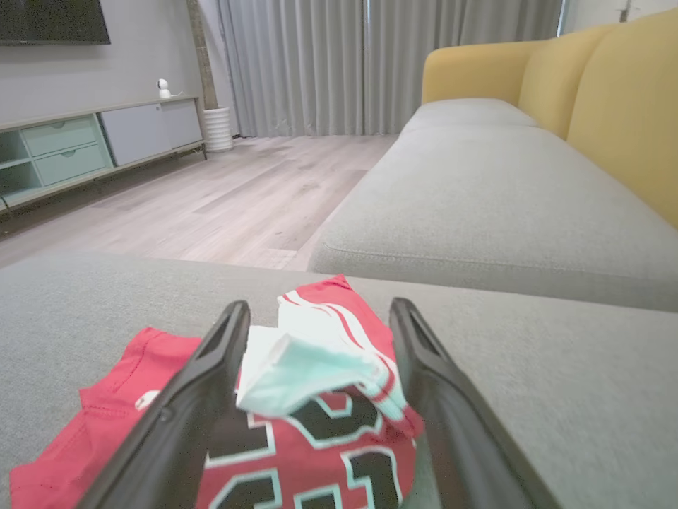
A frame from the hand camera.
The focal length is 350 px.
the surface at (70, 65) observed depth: 208.1 cm
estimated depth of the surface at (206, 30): 325.7 cm
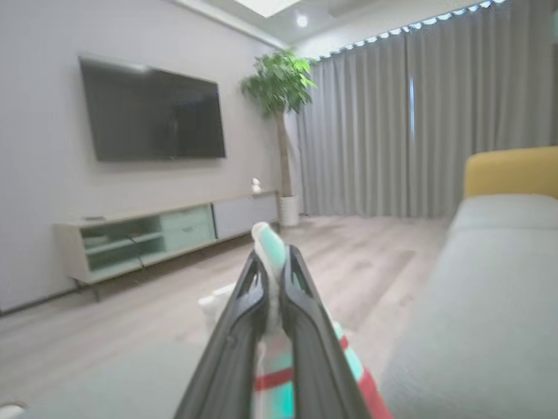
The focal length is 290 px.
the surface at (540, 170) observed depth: 199.1 cm
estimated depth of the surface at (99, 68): 195.6 cm
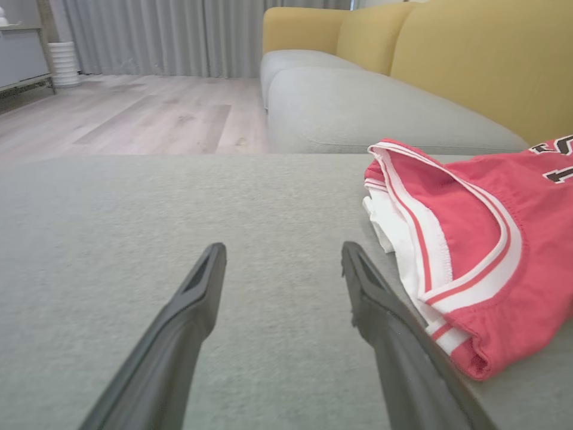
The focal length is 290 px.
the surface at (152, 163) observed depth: 36.1 cm
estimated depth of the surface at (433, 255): 19.0 cm
